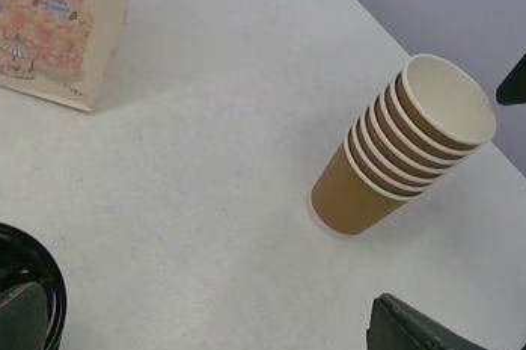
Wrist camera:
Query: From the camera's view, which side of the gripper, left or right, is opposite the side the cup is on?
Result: left
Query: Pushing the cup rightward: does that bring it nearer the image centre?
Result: no
